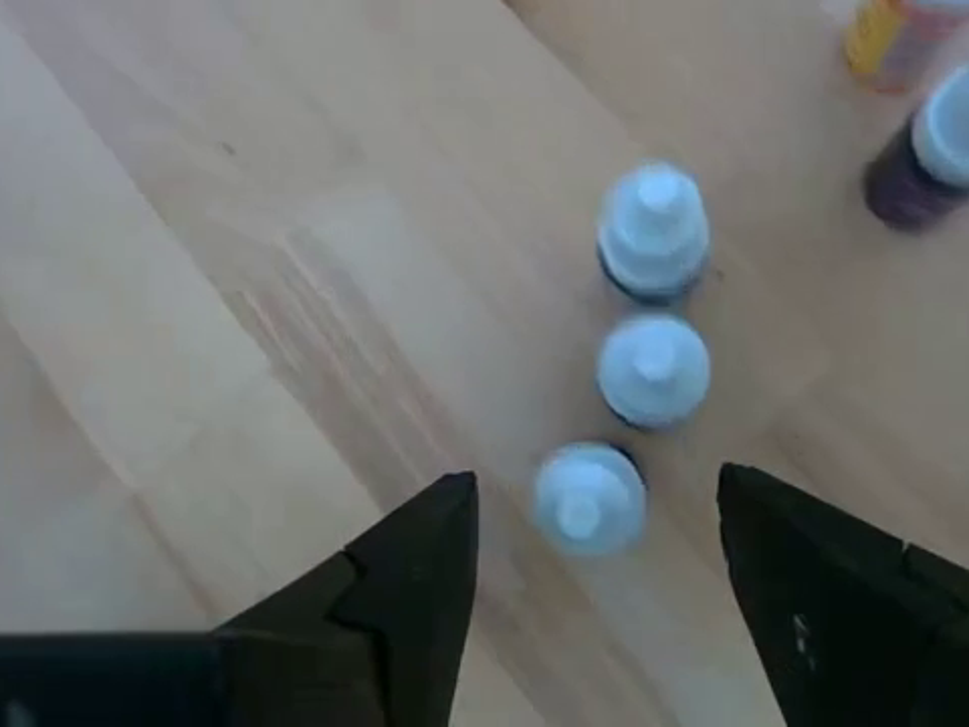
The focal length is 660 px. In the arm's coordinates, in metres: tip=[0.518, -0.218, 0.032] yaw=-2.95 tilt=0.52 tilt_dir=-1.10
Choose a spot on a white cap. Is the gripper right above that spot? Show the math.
White cap: at (653, 362)
Going straight down, the gripper lands at: (594, 484)
Error right in the picture ≈ 0.010 m
Error up in the picture ≈ 0.017 m
Picture right, in the arm's axes = (cos(yaw), sin(yaw)) = (cos(-2.95), sin(-2.95)) = (-0.982, -0.190)
Picture up, in the arm's axes = (-sin(yaw), cos(yaw)) = (0.190, -0.982)
Move = error right * picture right + error up * picture up = 0.010 * (-0.982, -0.190) + 0.017 * (0.190, -0.982) = (-0.007, -0.019) m
Goal = tip + move = (0.518, -0.218) + (-0.007, -0.019) = (0.511, -0.237) m
Length of the move = sqrt((-0.007)^2 + (-0.019)^2) = 0.02025 m
Lined up (within 0.02 m)? 0.02025 >= 0.02, so no
